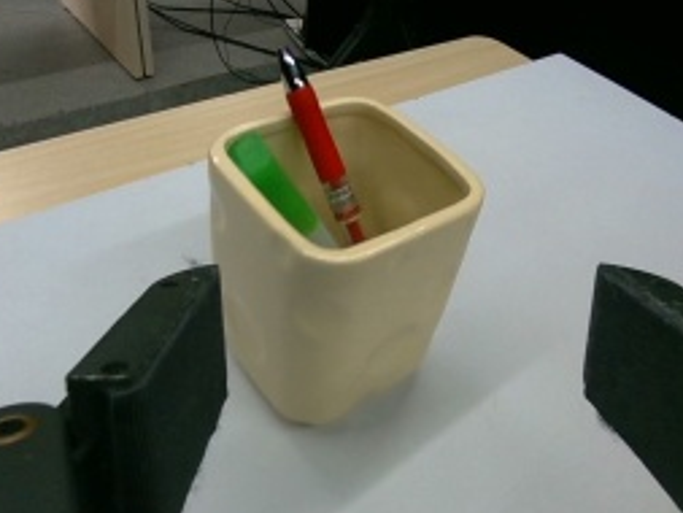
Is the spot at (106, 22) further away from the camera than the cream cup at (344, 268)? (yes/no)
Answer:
Yes.
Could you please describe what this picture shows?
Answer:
A cream cup containing a red pen and a green item stands on a white surface between two dark gripper fingers, with cables on the floor in the background.
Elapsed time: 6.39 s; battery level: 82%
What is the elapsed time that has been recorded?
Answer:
The recorded elapsed time is 6.39 s.
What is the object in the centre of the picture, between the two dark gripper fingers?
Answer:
It is a cream-coloured holder with a rounded square opening.
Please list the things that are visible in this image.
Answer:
Cup, red pen, green-capped item, table, cables, gripper fingers.
